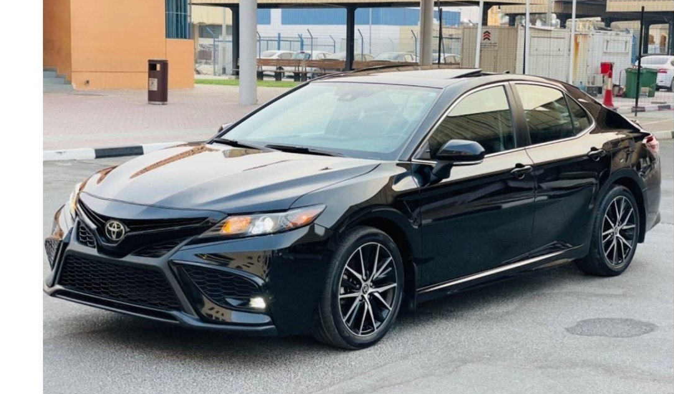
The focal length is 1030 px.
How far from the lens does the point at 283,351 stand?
17.2 ft

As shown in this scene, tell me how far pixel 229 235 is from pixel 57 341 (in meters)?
1.21

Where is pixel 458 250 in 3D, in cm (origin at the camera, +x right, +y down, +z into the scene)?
(68, 30, 576)

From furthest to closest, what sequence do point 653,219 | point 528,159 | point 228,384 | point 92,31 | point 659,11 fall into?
point 659,11 > point 92,31 > point 653,219 > point 528,159 > point 228,384

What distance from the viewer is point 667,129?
2080 cm

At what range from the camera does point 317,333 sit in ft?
16.8

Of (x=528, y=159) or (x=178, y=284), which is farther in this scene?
(x=528, y=159)

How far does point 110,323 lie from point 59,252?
0.62m

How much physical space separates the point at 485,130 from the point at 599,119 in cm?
140

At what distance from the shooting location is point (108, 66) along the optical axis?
30252mm

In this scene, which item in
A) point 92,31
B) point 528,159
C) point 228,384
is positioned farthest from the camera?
point 92,31

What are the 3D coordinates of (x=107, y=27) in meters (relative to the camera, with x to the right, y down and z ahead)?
(-6.72, -4.98, 30.18)

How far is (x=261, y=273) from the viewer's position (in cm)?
478

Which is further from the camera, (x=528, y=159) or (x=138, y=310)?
(x=528, y=159)

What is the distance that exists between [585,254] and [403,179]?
77.5 inches

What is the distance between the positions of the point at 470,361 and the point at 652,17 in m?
72.8

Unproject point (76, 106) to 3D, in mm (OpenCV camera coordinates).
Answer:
(-5802, -2007, 22961)

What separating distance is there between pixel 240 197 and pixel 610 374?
1997mm

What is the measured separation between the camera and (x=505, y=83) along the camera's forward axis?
6454mm

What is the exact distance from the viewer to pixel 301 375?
16.0ft

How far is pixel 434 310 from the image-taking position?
20.2 ft

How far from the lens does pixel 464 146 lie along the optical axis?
5.57m

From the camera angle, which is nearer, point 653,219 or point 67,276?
point 67,276
